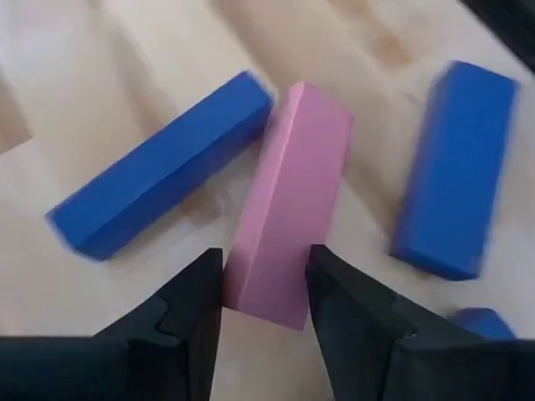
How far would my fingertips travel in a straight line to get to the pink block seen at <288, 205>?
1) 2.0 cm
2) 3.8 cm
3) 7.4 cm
1
